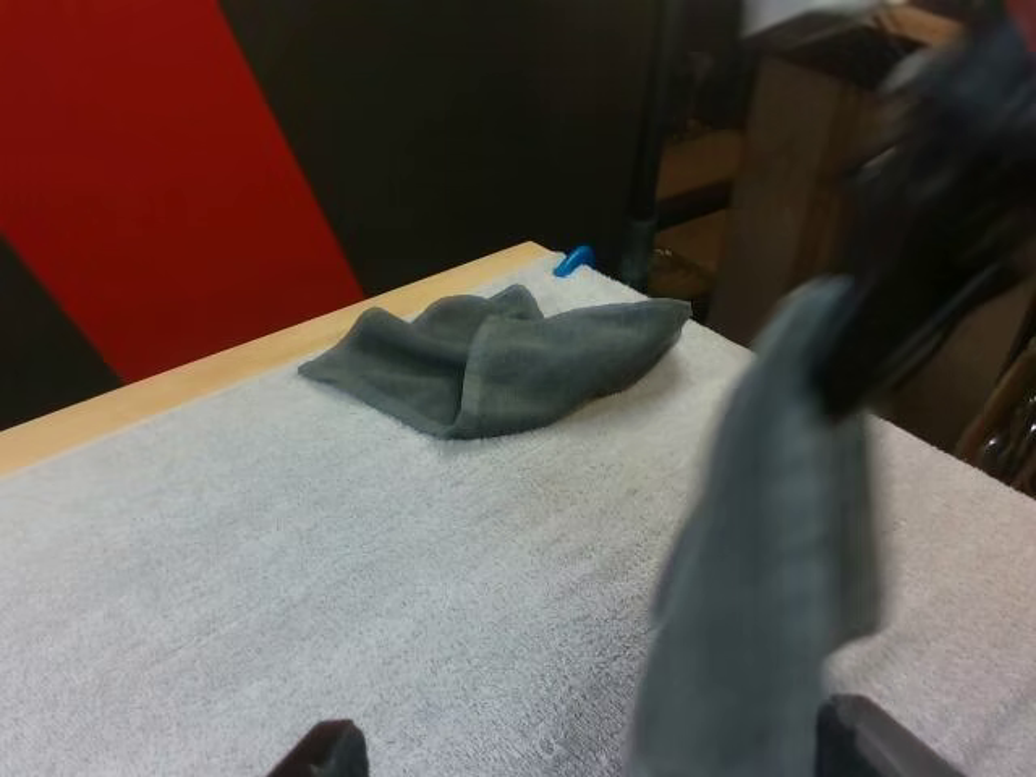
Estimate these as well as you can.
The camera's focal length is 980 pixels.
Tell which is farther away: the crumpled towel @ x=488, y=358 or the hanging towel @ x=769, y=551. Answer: The crumpled towel.
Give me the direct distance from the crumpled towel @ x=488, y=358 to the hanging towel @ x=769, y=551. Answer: 40.3 centimetres.
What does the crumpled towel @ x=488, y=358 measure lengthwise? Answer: 25.5 centimetres.
